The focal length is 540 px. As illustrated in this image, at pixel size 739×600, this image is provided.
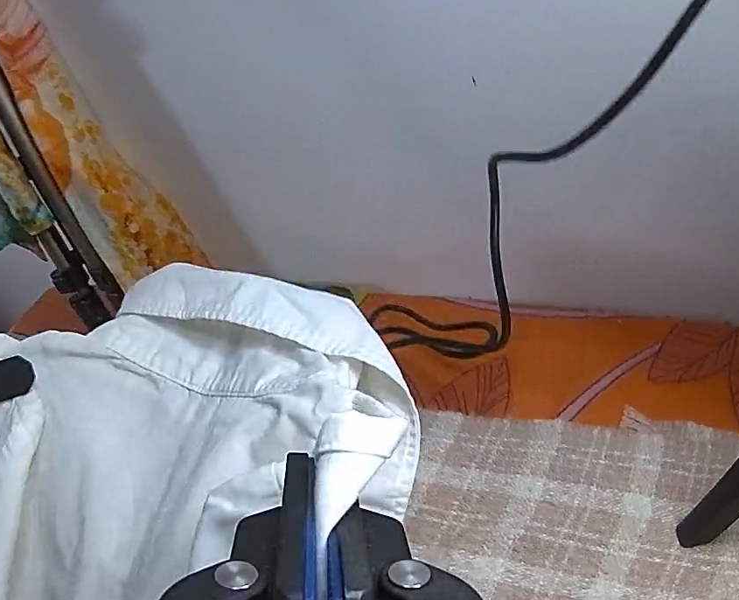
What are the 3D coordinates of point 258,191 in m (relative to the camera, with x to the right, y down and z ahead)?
(-0.066, -0.066, 0.316)

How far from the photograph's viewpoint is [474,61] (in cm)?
20.6

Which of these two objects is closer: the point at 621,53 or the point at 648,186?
the point at 621,53

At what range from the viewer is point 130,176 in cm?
34.5

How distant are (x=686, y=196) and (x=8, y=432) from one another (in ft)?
0.958

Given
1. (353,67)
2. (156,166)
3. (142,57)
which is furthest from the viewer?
(156,166)

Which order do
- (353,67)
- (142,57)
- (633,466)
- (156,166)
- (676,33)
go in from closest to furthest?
(676,33) → (633,466) → (353,67) → (142,57) → (156,166)

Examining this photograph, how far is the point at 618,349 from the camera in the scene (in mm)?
251

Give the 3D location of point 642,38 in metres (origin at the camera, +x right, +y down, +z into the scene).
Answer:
(0.105, -0.098, 0.167)

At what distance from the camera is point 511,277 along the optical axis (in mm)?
283

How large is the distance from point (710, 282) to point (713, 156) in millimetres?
67

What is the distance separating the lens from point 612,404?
229mm

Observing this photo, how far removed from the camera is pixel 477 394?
262 mm

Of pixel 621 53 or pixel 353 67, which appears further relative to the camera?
pixel 353 67

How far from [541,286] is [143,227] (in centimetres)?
26.4

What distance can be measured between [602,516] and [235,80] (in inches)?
10.54

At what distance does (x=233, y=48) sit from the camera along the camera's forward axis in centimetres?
24.8

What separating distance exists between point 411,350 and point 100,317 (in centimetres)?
25.8

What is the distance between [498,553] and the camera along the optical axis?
0.190m

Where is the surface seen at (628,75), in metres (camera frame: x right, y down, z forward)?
(0.103, -0.087, 0.181)

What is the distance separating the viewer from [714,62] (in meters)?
0.158

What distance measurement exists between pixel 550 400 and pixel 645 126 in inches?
5.13
